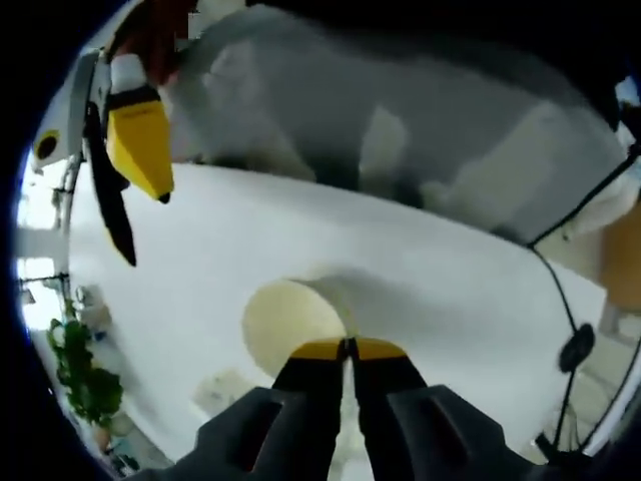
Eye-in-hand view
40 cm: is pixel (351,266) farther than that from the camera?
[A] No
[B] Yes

[A]

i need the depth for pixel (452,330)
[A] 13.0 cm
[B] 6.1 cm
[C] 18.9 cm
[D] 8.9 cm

[C]

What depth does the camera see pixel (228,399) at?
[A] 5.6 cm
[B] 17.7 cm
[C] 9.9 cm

[B]

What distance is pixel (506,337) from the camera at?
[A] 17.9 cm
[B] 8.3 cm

[A]

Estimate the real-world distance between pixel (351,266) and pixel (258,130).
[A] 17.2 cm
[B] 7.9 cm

[A]

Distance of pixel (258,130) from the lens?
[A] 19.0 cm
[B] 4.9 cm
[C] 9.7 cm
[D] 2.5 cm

[A]

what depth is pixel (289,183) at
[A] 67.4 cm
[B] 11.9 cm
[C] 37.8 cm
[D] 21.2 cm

[D]

